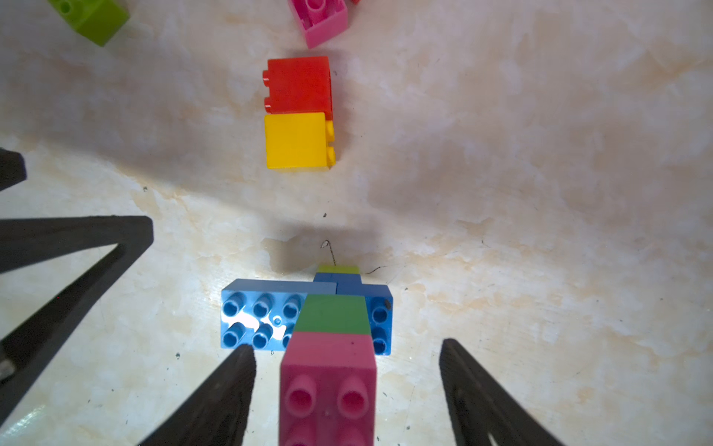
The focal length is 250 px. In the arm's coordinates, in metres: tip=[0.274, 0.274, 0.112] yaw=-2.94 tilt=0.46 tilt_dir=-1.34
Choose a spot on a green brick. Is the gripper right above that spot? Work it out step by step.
Green brick: at (333, 314)
Spot straight below the gripper: (348, 357)
Gap right in the image ≈ -0.008 m
Gap up in the image ≈ 0.008 m
Image right, in the arm's axes = (cos(yaw), sin(yaw)) = (cos(-2.94), sin(-2.94)) = (-0.980, -0.200)
Image up, in the arm's axes = (-sin(yaw), cos(yaw)) = (0.200, -0.980)
Move = gap right × image right + gap up × image up = -0.008 × (-0.980, -0.200) + 0.008 × (0.200, -0.980) = (0.009, -0.006) m
Target = tip + move = (0.274, 0.274) + (0.009, -0.006) = (0.283, 0.268) m
Length of the move = √(0.009² + (-0.006)²) = 0.011 m
Lined up (within 0.02 m)? 0.011 < 0.02, so yes
